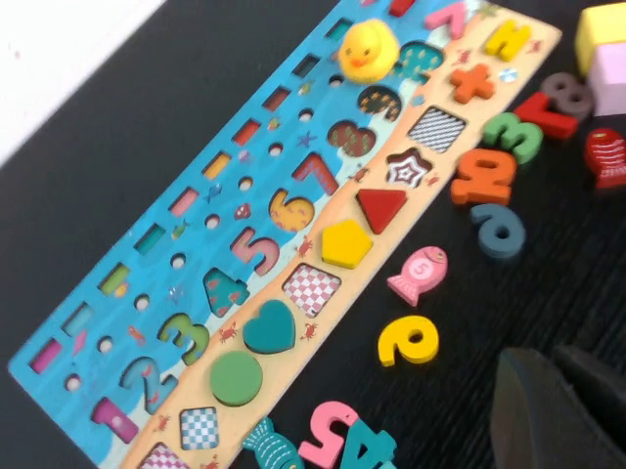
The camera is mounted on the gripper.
Question: What's the depth of the orange plus in this frame? Answer in inches.
Answer: 18.0

Question: Set the gripper width for the teal heart: how wide is it? Answer in inches.
Answer: 1.4

Question: How wide do my fingers need to spread to hold the green circle? Answer in inches.
Answer: 1.4

Question: Distance of the red triangle @ (381, 207) relative to the teal heart @ (269, 327)? Answer in inches.
Answer: 4.5

